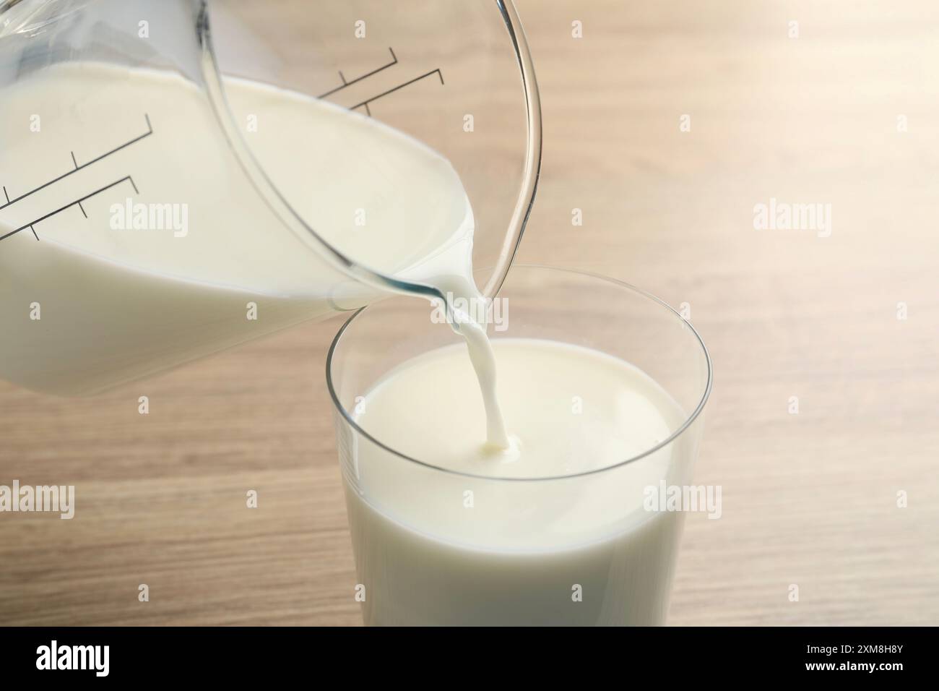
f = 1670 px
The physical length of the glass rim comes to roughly 7.4 cm.
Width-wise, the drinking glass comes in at 7.8 cm.
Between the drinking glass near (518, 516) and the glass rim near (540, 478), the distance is 1.9 cm.
